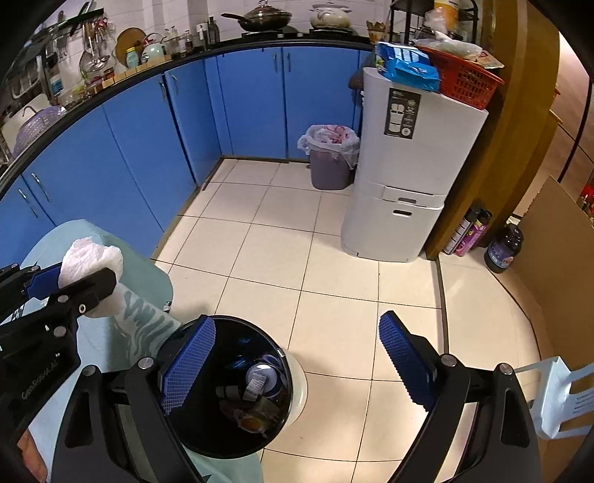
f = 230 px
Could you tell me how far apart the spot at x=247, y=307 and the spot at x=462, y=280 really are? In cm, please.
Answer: Approximately 90.3 cm.
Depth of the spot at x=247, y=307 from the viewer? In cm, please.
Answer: Approximately 80.8 cm.
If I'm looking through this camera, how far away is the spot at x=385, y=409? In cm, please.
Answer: Approximately 57.1 cm.
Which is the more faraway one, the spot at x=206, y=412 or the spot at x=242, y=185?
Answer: The spot at x=242, y=185.
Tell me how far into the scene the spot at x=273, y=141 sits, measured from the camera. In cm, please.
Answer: Approximately 124.9 cm.
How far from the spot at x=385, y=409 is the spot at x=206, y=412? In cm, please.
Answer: Approximately 54.6 cm.
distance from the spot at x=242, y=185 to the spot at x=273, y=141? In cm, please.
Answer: Approximately 33.2 cm.
